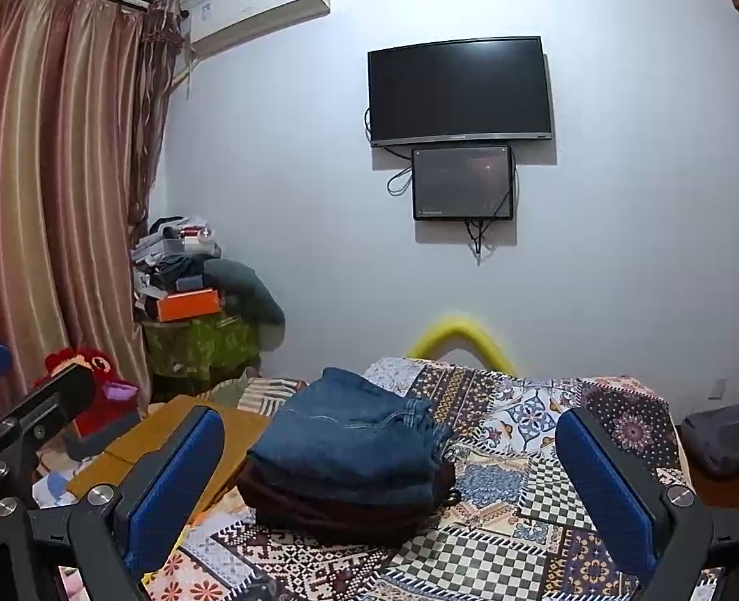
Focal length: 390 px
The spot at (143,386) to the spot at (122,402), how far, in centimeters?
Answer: 66 cm
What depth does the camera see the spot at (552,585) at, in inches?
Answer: 15 in
